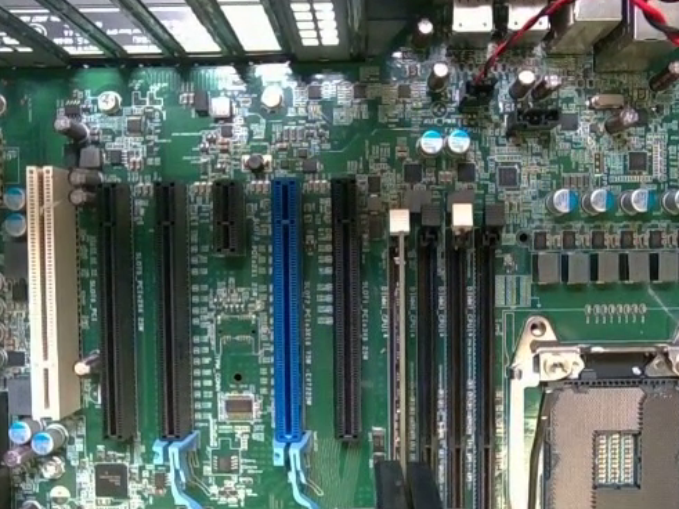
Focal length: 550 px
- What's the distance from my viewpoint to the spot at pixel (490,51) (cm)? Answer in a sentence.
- The camera sees the spot at pixel (490,51) at a depth of 19.1 cm.
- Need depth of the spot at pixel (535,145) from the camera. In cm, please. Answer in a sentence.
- The camera sees the spot at pixel (535,145) at a depth of 19.1 cm.
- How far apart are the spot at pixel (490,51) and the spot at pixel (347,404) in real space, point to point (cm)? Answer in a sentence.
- The spot at pixel (347,404) lies at a distance from the spot at pixel (490,51) of about 13.4 cm.
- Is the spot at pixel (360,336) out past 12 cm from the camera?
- Yes.
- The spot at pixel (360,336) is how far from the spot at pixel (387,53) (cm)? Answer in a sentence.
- The straight-line distance between the spot at pixel (387,53) and the spot at pixel (360,336) is 10.1 cm.
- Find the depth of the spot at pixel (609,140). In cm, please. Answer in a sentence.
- Measured from the camera, the spot at pixel (609,140) is 19.0 cm away.
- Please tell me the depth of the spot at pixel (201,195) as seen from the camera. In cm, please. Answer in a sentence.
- The spot at pixel (201,195) sits 19.8 cm from the camera.
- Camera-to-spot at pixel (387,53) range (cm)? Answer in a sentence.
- The spot at pixel (387,53) appears at a camera distance of 19.5 cm.
